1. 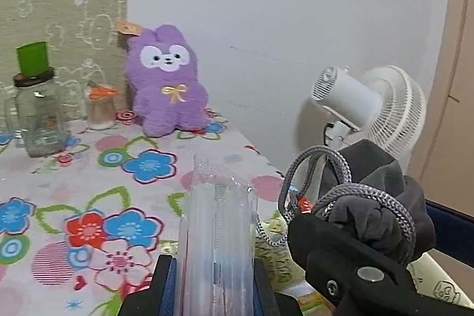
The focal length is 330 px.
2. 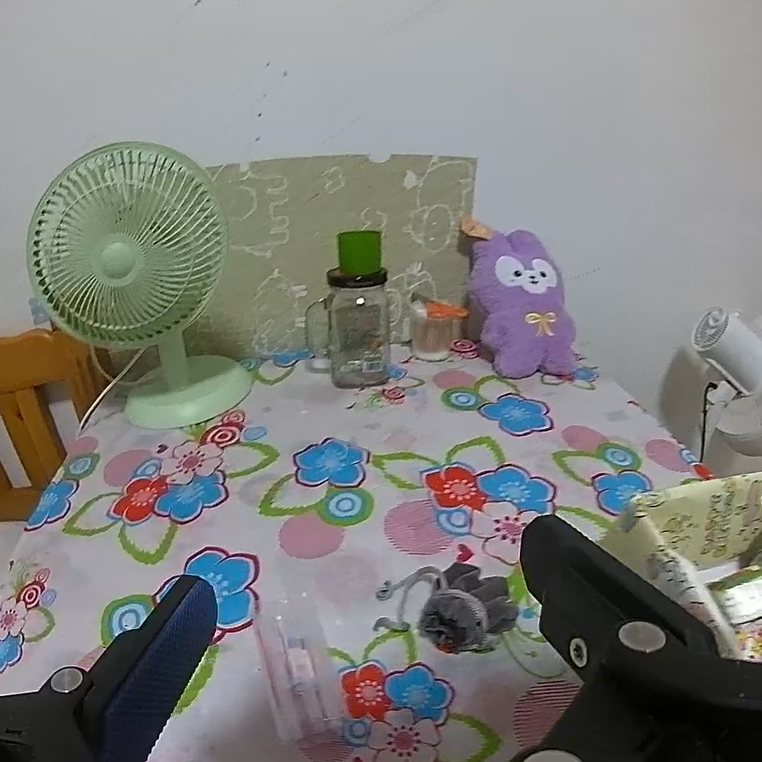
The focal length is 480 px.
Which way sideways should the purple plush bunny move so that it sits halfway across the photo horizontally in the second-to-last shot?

right

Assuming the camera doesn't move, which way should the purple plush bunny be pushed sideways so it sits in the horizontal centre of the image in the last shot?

left

